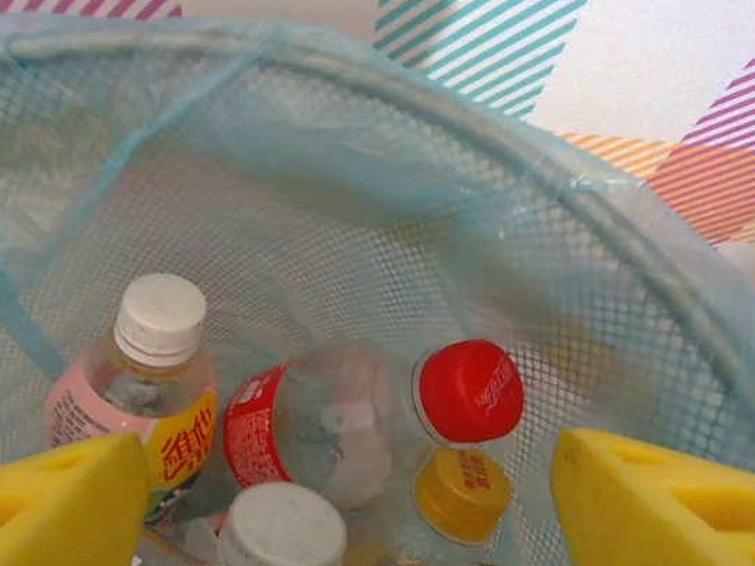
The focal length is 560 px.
Question: If your gaze crosses the photo side to side and lands on the plastic bottles at x=304, y=432 later than the white cap at x=162, y=314, which edge is it heading toward, right or left?
Answer: Right.

Question: From the camera's perspective, is 'to the right of the plastic bottles at x=304, y=432' a wrong description of where the white cap at x=162, y=314 is?
Answer: Yes.

Question: Scanning the photo bottom row first and moving up, which gets encountered earlier, the white cap at x=162, y=314 or the plastic bottles at x=304, y=432?
Answer: The plastic bottles.

Question: In OpenGL-style texture coordinates with v = 0 at the bottom of the image, which has the smaller v, the white cap at x=162, y=314 or the plastic bottles at x=304, y=432?
Answer: The plastic bottles.

